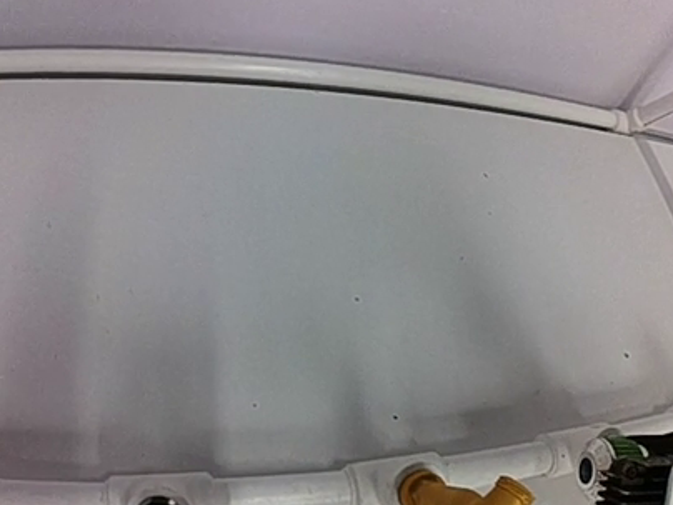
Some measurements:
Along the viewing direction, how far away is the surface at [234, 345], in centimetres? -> 39.6 cm
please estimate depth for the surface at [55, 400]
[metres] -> 0.342 m
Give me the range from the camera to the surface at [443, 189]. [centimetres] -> 53.2 cm
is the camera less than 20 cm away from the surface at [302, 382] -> nope
